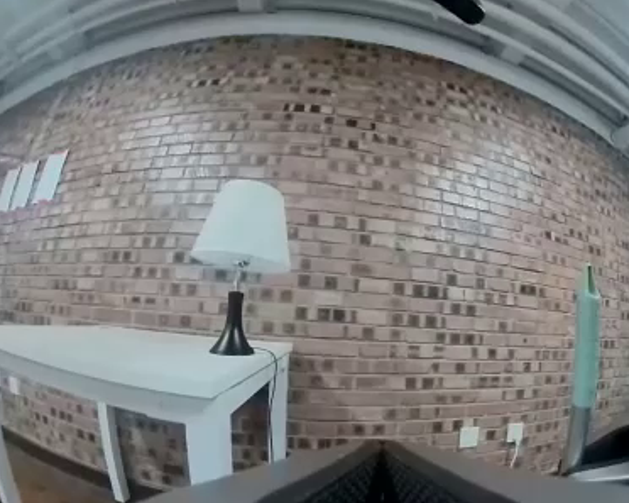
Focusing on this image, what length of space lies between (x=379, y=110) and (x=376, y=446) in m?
1.335

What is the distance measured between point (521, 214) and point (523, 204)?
6.3 cm

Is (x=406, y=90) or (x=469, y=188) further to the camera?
(x=406, y=90)

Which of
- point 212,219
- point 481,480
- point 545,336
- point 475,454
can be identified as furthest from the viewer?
point 545,336

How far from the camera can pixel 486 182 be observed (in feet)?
3.420

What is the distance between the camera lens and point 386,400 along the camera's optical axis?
31.57 inches

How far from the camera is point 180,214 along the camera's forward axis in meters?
1.051

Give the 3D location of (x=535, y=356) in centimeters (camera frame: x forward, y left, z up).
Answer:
(80.0, -98.2, -43.2)

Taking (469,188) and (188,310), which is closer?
(188,310)

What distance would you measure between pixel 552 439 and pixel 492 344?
66.9 cm

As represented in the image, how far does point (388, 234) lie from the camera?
98.2cm

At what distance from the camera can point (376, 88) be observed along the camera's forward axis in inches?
47.21

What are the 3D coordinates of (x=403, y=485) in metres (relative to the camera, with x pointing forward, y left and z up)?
(0.064, -0.029, -0.085)

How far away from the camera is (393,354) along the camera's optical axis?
0.850 meters

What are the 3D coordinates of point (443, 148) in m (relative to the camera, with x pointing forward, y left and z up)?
(1.094, -0.572, 0.510)

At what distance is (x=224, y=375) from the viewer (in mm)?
329

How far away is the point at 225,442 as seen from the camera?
0.303 m

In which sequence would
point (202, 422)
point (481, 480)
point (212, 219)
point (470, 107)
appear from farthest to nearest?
point (470, 107)
point (212, 219)
point (202, 422)
point (481, 480)

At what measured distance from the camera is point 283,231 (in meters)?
0.577

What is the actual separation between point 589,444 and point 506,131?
61.02 inches

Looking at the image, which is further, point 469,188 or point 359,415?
point 469,188

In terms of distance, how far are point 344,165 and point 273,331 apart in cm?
71.5

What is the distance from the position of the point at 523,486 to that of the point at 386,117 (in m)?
1.334
